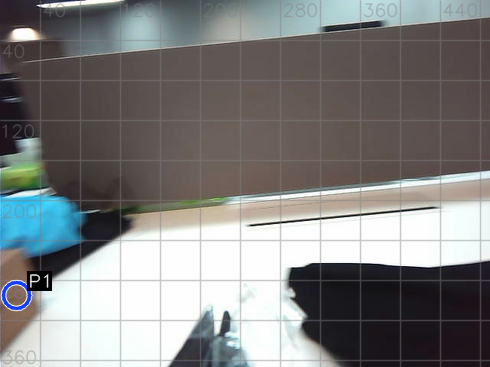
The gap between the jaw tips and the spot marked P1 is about 17.5 in.
